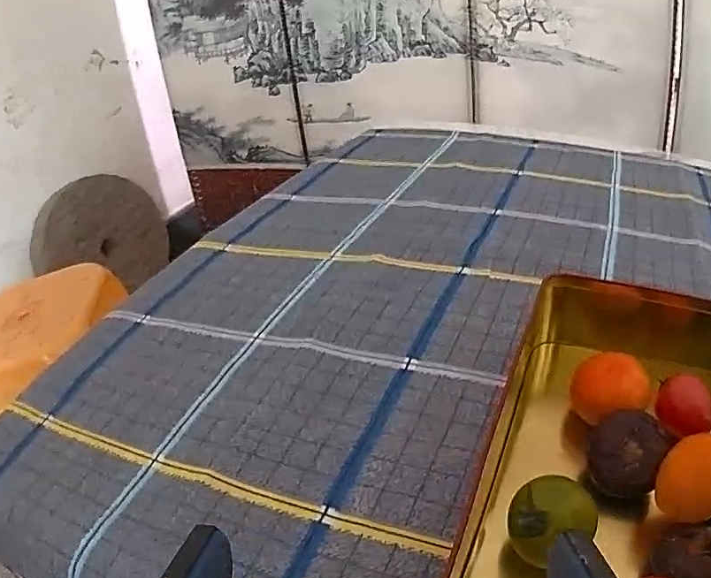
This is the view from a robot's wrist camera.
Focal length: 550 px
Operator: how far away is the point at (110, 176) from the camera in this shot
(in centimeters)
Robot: Roughly 151 cm
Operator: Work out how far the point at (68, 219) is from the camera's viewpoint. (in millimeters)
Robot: Roughly 1400 mm
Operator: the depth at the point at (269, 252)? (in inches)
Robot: Roughly 18 in
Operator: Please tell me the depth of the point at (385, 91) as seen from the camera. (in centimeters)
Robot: Roughly 131 cm
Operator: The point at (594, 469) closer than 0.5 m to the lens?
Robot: Yes
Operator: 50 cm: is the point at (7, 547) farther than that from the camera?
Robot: No
